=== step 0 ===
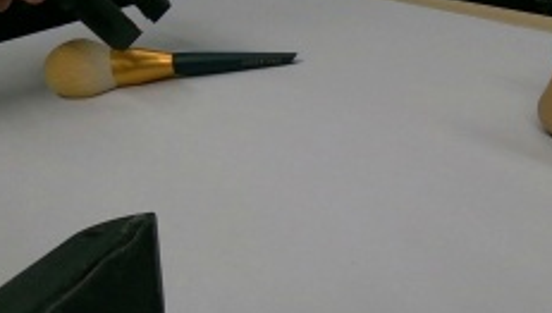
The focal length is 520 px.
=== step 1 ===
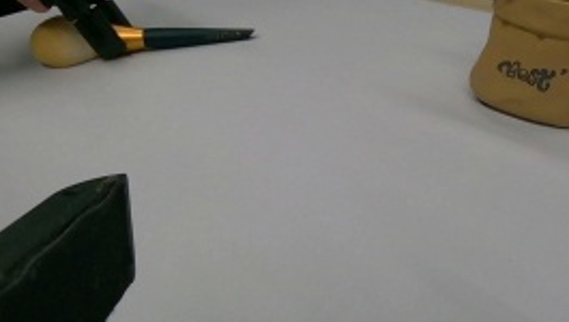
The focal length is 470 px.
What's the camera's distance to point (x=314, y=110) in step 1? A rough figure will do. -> roughly 32 cm
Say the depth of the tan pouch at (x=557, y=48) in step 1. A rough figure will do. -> roughly 25 cm
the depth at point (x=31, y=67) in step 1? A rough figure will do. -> roughly 43 cm
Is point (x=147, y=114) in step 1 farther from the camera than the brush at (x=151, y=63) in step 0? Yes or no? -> no
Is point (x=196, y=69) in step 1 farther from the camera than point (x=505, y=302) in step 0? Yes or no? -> yes
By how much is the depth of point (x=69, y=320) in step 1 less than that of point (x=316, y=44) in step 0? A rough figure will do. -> 40 cm
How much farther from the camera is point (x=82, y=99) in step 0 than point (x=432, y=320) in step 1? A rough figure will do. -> 25 cm
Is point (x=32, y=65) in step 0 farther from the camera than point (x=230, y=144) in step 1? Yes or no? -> yes
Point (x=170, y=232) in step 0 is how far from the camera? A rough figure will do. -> roughly 27 cm
